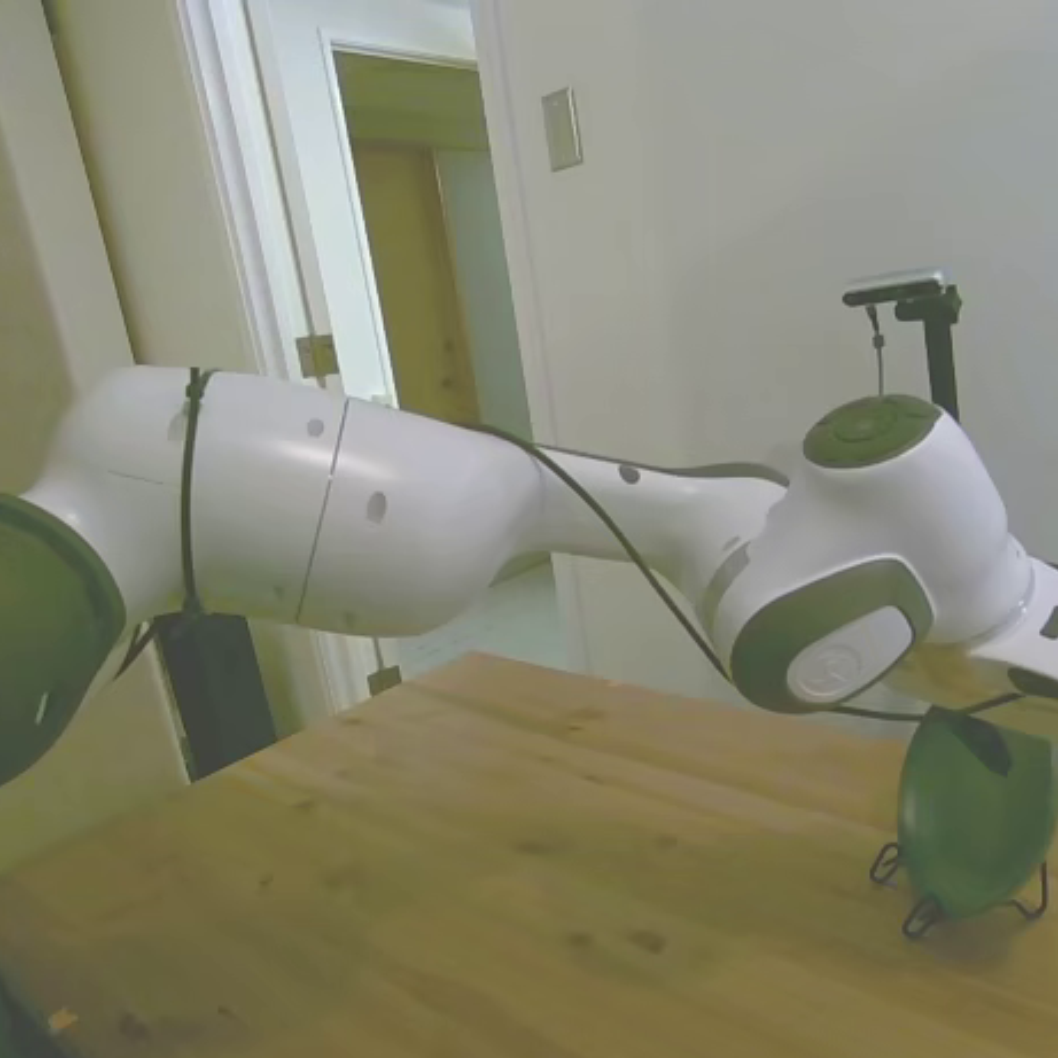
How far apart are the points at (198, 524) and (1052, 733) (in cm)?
48.8
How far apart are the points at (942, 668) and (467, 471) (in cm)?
29.9
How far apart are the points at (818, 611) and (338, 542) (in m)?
0.23
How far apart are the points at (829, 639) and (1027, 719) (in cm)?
18.7
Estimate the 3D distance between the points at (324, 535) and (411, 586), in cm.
4.3
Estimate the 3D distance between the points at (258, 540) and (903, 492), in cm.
29.7
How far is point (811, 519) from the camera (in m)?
0.46
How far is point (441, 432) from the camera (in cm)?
41.4
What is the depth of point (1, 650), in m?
0.30
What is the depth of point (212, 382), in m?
0.38
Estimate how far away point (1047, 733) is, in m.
0.55
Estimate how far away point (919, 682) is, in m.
0.61
